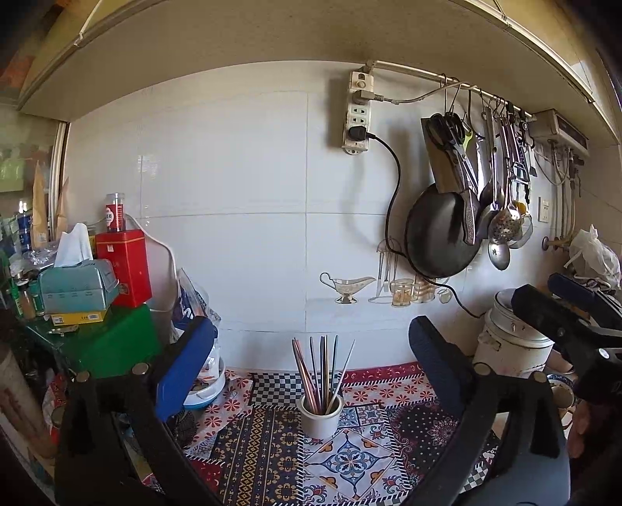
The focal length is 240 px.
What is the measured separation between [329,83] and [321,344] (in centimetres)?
60.1

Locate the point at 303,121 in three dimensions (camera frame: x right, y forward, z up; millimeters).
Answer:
(-19, 480, 289)

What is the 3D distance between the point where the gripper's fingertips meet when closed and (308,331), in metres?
0.48

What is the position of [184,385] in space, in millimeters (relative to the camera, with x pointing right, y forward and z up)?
(-54, 79, -57)

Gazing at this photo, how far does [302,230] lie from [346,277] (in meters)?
0.15

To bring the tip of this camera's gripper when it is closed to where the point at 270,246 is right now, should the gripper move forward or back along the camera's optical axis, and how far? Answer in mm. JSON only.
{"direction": "forward", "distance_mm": 402}

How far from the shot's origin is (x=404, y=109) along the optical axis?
47.6 centimetres

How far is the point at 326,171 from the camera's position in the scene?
0.51 metres

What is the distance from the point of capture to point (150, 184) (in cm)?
49.2

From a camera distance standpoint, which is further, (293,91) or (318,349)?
(318,349)

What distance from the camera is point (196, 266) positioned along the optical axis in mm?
536

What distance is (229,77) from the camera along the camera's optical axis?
0.45 m

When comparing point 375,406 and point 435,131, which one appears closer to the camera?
point 435,131

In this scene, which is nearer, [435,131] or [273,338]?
[435,131]

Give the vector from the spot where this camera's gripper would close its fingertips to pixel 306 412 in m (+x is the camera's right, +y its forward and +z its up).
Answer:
(-0.011, 0.267, -0.288)

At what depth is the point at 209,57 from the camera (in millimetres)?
379

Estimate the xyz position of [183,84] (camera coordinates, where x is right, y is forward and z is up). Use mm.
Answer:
(-334, 444, 433)

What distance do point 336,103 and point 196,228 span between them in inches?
17.27

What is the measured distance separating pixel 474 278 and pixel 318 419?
0.55m

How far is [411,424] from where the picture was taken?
420 mm

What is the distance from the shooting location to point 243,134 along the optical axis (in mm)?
482

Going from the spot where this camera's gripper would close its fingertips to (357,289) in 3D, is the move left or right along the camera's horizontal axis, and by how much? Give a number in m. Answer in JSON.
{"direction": "right", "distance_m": 0.109}

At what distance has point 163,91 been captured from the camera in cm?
44.3

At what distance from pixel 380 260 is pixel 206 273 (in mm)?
418

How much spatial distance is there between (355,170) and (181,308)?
1.571 ft
